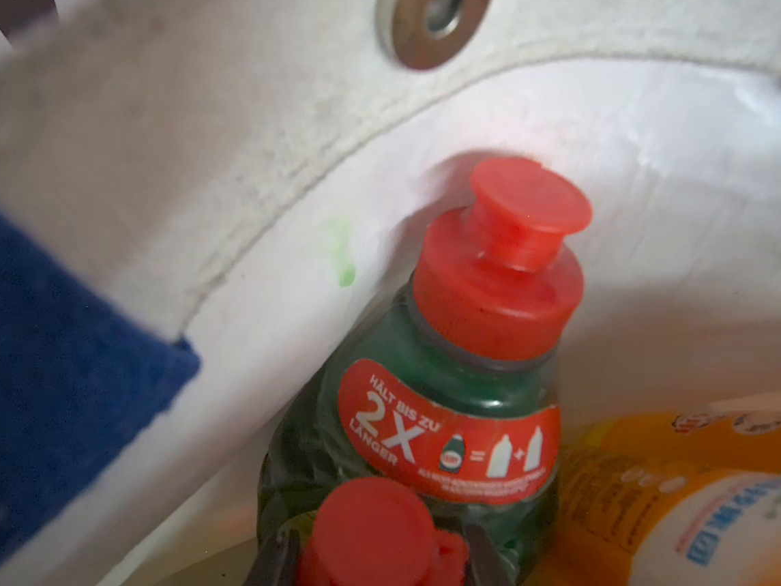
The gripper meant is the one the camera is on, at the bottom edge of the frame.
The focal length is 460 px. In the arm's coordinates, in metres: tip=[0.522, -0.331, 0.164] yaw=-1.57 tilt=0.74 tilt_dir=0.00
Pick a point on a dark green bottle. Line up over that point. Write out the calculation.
Dark green bottle: at (426, 405)
Going straight down, the gripper lands at: (365, 560)
Gap right in the picture: about 0.013 m
Gap up in the picture: about 0.029 m
Picture right, in the arm's axes = (cos(yaw), sin(yaw)) = (cos(-1.57), sin(-1.57)) = (0.001, -1.000)
Picture up, in the arm's axes = (-sin(yaw), cos(yaw)) = (1.000, 0.001)
Move = gap right * picture right + gap up * picture up = 0.013 * (0.001, -1.000) + 0.029 * (1.000, 0.001) = (0.029, -0.013) m
Target = tip + move = (0.522, -0.331) + (0.029, -0.013) = (0.551, -0.344) m
Distance to move = sqrt(0.029^2 + (-0.013)^2) = 0.032 m
Lined up before the move (within 0.02 m)? 0.032 >= 0.02, so no
